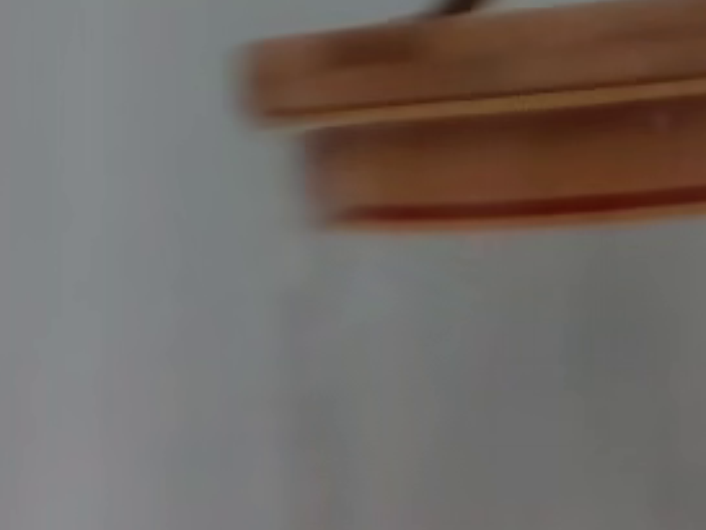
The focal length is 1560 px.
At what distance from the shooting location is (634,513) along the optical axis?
0.412 meters

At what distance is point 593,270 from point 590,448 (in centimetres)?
4.8

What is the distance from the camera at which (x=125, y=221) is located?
515 mm

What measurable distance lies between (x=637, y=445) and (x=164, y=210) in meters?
0.176

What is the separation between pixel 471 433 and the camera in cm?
43.8

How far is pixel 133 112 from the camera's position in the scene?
50.7 cm

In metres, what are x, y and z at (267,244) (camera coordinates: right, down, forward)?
(-0.026, -0.006, 0.482)

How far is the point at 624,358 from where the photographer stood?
409mm

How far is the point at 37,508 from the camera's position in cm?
55.6

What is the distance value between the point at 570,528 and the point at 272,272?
12.2cm

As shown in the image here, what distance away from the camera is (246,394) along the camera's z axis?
49.5 cm

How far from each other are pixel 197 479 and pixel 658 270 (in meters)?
0.182

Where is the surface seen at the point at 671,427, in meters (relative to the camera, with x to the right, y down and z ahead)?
(0.082, 0.042, 0.404)

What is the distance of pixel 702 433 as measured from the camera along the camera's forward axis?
401mm

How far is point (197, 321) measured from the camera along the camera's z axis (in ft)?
1.649

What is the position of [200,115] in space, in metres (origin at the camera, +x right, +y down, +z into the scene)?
(-0.047, -0.047, 0.491)

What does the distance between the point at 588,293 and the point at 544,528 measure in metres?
0.067
